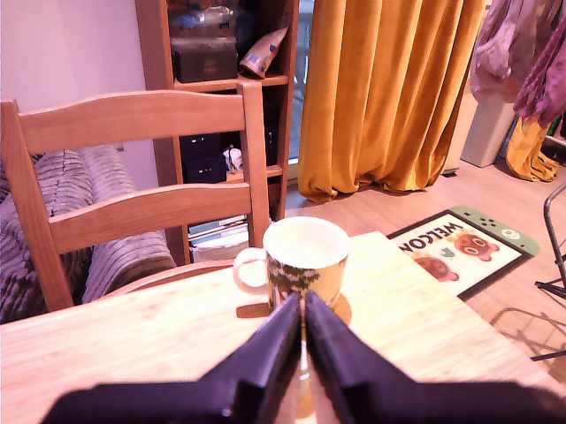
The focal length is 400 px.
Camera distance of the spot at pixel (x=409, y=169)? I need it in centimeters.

about 209.9 centimeters

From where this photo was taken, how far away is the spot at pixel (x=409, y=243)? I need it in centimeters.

about 178.8 centimeters

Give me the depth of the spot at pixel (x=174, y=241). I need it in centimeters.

about 144.7 centimeters

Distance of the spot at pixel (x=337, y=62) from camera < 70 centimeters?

no

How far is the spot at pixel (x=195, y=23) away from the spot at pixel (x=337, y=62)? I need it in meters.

about 0.687 meters

